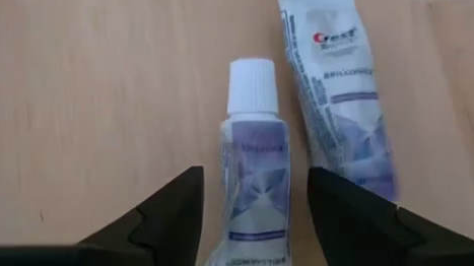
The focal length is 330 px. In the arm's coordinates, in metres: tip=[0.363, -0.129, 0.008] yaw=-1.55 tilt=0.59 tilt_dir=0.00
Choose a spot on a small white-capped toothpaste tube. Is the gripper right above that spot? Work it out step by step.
Small white-capped toothpaste tube: pixel (330, 58)
Going straight down, the gripper lands at: (258, 184)
Offset right in the image: about 0.025 m
Offset up in the image: about 0.041 m
Image right, in the arm's axes = (cos(yaw), sin(yaw)) = (cos(-1.55), sin(-1.55)) = (0.021, -1.000)
Image up, in the arm's axes = (-sin(yaw), cos(yaw)) = (1.000, 0.021)
Move = offset right * image right + offset up * image up = 0.025 * (0.021, -1.000) + 0.041 * (1.000, 0.021) = (0.042, -0.024) m
New position = tip + move = (0.363, -0.129) + (0.042, -0.024) = (0.405, -0.153) m
Distance to move = sqrt(0.042^2 + (-0.024)^2) = 0.048 m
Lined up (within 0.02 m)? 0.048 >= 0.02, so no
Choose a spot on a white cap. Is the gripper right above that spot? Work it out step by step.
White cap: pixel (253, 88)
Going straight down, the gripper lands at: (258, 184)
Offset right in the image: about -0.002 m
Offset up in the image: about 0.028 m
Image right, in the arm's axes = (cos(yaw), sin(yaw)) = (cos(-1.55), sin(-1.55)) = (0.021, -1.000)
Image up, in the arm's axes = (-sin(yaw), cos(yaw)) = (1.000, 0.021)
Move = offset right * image right + offset up * image up = -0.002 * (0.021, -1.000) + 0.028 * (1.000, 0.021) = (0.028, 0.003) m
New position = tip + move = (0.363, -0.129) + (0.028, 0.003) = (0.391, -0.126) m
Distance to move = sqrt(0.028^2 + 0.003^2) = 0.028 m
Lined up (within 0.02 m)? 0.028 >= 0.02, so no
